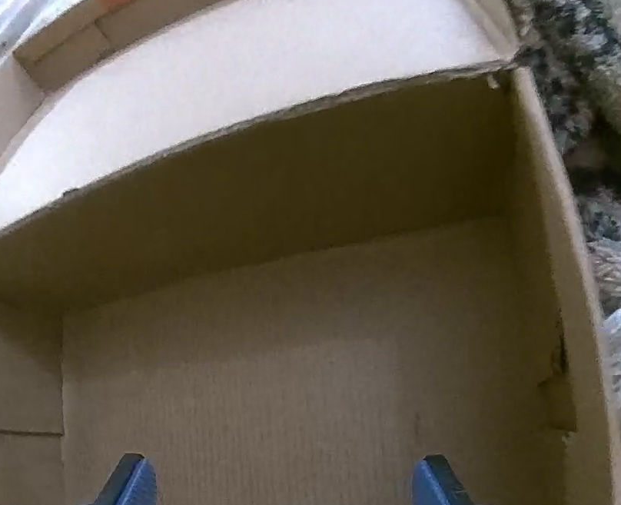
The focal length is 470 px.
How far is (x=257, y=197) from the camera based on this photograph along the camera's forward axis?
0.178 m

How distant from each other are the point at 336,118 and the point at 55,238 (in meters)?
0.129

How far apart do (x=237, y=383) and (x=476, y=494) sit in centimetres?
12.4

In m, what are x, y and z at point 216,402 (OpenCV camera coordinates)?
(-0.047, 0.074, 0.224)

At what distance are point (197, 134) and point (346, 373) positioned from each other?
0.401ft

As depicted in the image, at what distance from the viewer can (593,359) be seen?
3.58 inches

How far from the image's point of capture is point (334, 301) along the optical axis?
220mm

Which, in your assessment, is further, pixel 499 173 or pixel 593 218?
pixel 593 218

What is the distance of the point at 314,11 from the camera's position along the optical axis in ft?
0.601

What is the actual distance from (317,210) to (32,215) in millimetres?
116

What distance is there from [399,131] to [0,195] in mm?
190

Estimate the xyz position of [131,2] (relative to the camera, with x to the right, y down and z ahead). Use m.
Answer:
(-0.112, -0.169, 0.263)

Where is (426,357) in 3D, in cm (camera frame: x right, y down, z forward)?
(5.1, 4.4, 19.7)

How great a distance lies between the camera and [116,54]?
272mm

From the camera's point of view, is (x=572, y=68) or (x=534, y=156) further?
(x=572, y=68)

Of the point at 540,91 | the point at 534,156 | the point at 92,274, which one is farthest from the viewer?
the point at 92,274

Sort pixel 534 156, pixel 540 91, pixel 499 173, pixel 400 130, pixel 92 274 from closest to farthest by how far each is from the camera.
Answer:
1. pixel 534 156
2. pixel 400 130
3. pixel 499 173
4. pixel 540 91
5. pixel 92 274

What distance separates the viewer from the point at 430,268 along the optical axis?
210 millimetres

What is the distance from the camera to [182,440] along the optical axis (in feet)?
0.731

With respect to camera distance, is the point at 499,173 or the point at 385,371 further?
the point at 385,371

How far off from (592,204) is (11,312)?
324 millimetres

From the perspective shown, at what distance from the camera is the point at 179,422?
22.7 cm

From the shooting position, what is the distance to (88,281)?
0.234 metres
